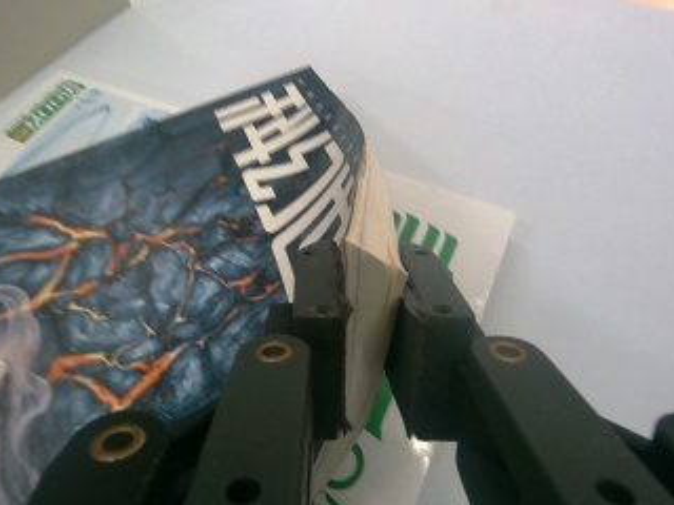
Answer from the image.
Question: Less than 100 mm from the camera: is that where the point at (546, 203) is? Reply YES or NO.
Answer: NO

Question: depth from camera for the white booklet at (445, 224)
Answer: approx. 184 mm

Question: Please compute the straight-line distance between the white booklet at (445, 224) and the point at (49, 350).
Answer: approx. 154 mm

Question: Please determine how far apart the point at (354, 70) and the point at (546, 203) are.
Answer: approx. 130 mm

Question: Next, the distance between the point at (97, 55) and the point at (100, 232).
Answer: approx. 171 mm

